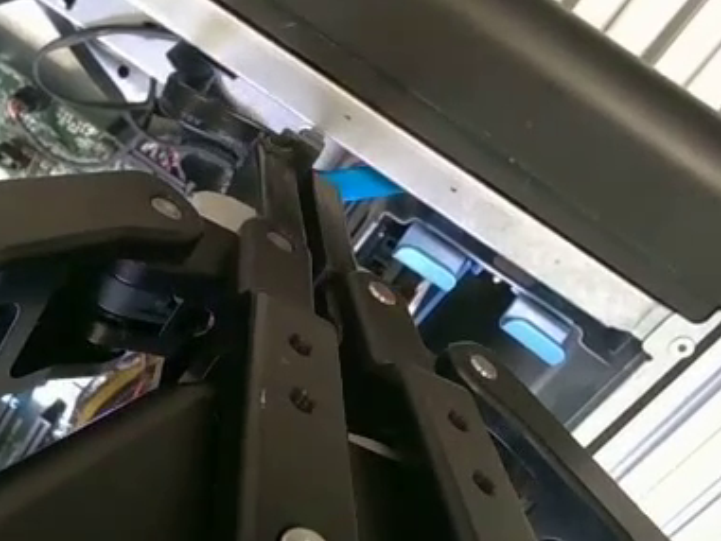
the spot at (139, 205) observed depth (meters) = 0.10
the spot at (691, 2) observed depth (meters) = 0.30
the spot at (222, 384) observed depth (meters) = 0.09
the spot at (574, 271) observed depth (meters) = 0.17
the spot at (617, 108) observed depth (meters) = 0.16
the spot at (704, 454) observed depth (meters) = 0.38
